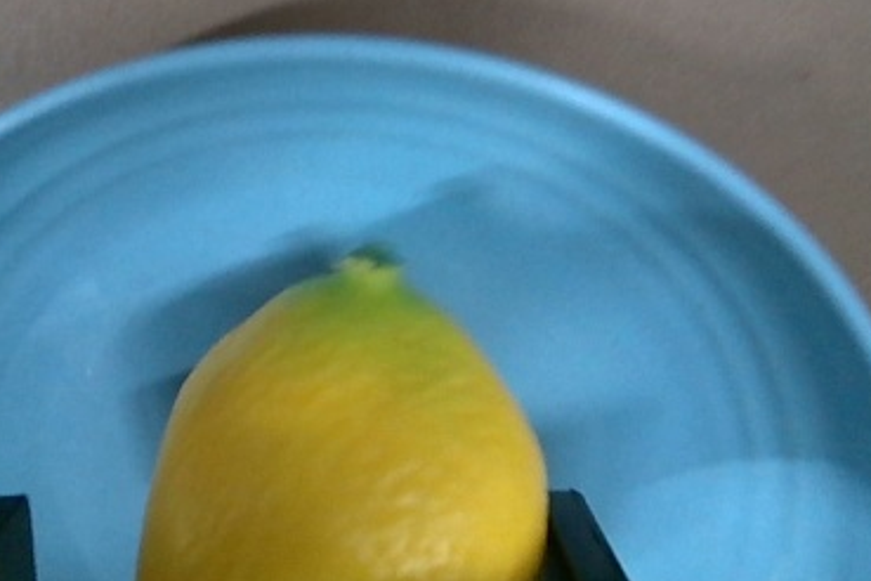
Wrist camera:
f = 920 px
[request] Give the lateral move that would center the gripper on the lemon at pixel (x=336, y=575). A rough figure will do. Answer in a sentence.
[reply] Taken left-right from the claw, the lemon is located 1 cm right.
[request] To line the hand up with the blue plate at pixel (x=1, y=334), how far left or right, and how far up or down? A rough figure will do. Answer in a sentence.
[reply] To center the blue plate at pixel (x=1, y=334) on the tool axis, the gripper moves 5 cm left and 3 cm up.
